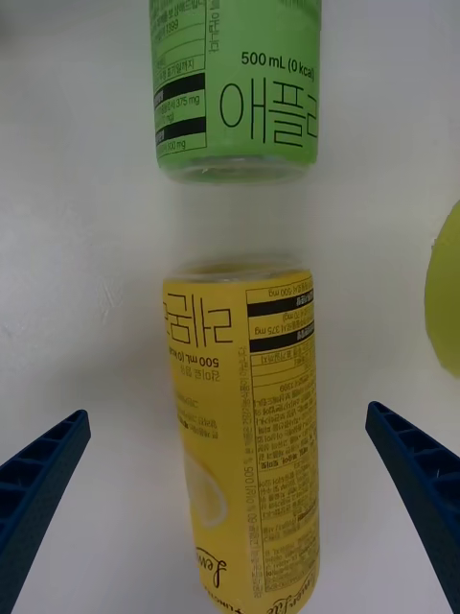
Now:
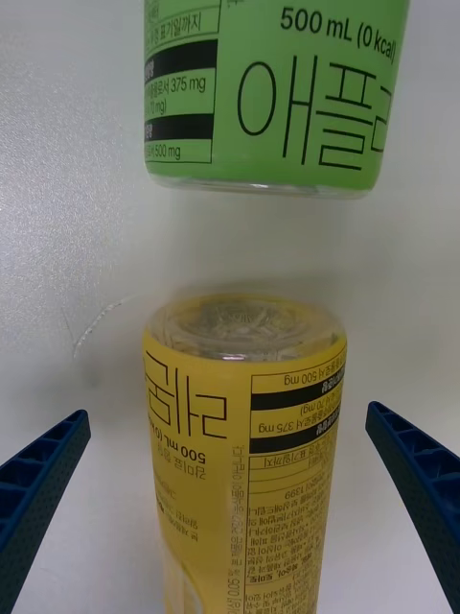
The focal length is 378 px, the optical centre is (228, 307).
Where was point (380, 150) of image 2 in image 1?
[314, 135]
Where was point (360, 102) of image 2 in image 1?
[295, 104]
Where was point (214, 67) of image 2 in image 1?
[203, 89]
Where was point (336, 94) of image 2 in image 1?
[280, 99]
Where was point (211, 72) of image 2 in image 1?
[202, 92]
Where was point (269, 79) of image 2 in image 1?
[238, 93]
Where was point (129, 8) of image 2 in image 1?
[135, 63]
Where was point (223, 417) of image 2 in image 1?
[229, 325]
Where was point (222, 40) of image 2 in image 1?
[208, 73]
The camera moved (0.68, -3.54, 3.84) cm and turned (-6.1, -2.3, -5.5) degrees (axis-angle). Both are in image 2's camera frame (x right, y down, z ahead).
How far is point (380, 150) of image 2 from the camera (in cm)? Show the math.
Same point in image 1: (314, 135)
Lens distortion: small
With the camera's turn undone = (314, 135) rotated by (6.1, 2.3, 5.5) degrees = (355, 92)
Shift in y = 92 - 150 = -58 px
Pixels from centre = 92 - 307 = -215 px
Depth = (focal length * move down - pixels from centre * move ahead) / shift = (378 * (-3.54) - (-215) * 3.84) / (-58) = (-1338.12 - (-825.6)) / (-58) = -512.52 / (-58) = 8.8 cm
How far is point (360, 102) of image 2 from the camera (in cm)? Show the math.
Same point in image 1: (295, 104)
Lens distortion: small
With the camera's turn undone = (295, 104) rotated by (6.1, 2.3, 5.5) degrees = (338, 55)
Shift in y = 55 - 102 = -47 px
Pixels from centre = 55 - 307 = -252 px
Depth = (focal length * move down - pixels from centre * move ahead) / shift = (378 * (-3.54) - (-252) * 3.84) / (-47) = (-1338.12 - (-967.68)) / (-47) = -370.44 / (-47) = 7.9 cm
